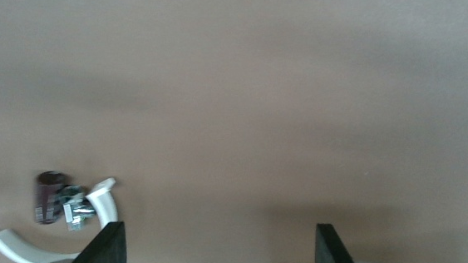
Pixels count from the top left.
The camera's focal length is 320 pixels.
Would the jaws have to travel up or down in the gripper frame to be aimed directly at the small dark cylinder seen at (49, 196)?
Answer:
In the gripper frame, pointing straight at the small dark cylinder seen at (49, 196) requires the gripper to move down.
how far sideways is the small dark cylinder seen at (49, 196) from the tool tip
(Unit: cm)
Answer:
Roughly 22.2 cm left for the small dark cylinder seen at (49, 196).
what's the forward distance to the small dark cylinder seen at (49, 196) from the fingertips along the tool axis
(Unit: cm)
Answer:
Looks like 21.9 cm.
